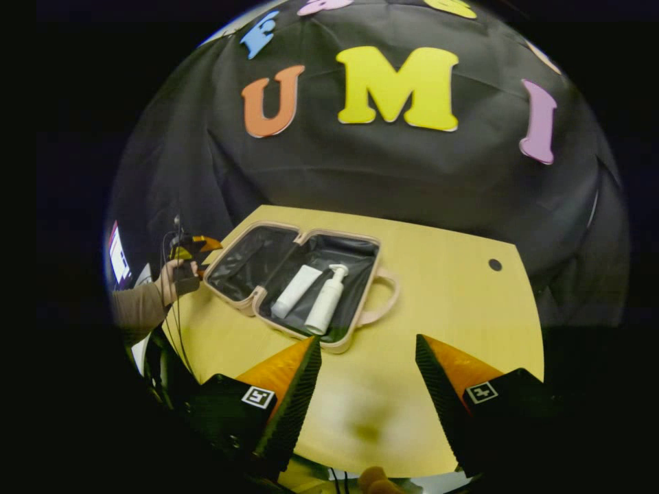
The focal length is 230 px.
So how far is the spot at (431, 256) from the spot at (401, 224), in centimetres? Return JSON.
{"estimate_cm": 18.8}
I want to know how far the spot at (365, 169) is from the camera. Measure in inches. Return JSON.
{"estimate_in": 27.4}
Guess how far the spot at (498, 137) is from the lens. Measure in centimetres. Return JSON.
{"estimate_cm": 44.5}
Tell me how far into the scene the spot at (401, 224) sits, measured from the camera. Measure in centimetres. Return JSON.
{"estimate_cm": 72.7}
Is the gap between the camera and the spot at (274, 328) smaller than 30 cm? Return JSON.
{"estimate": false}
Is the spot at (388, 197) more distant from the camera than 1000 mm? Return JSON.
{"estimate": false}
